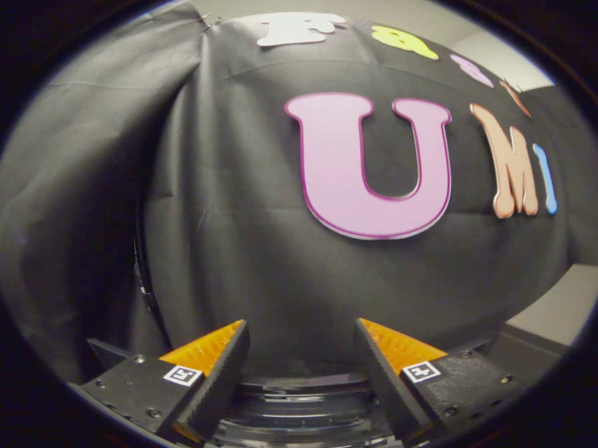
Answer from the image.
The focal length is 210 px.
the surface at (172, 183)–the surface at (421, 232) distance (cm): 41.5
distance camera to the surface at (172, 183) (cm): 28.1
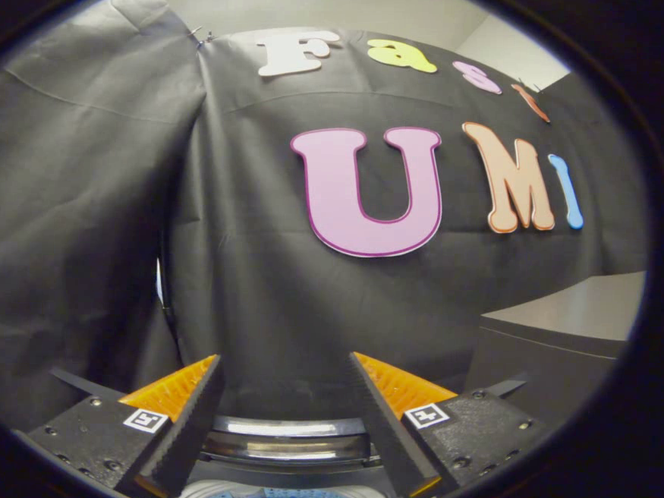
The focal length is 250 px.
the surface at (145, 225)–the booth wall located at (284, 308) distance (cm): 30.1
distance camera to the booth wall located at (284, 308) (cm): 44.7
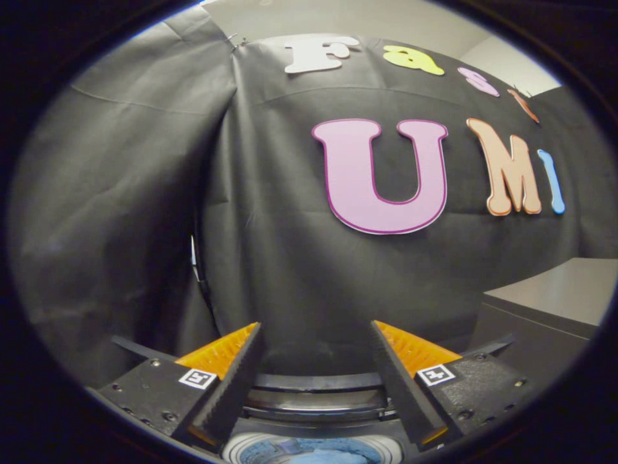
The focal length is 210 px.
the surface at (326, 290)–the surface at (326, 83) distance (cm): 58.9
distance camera to the surface at (326, 290) (cm): 43.0
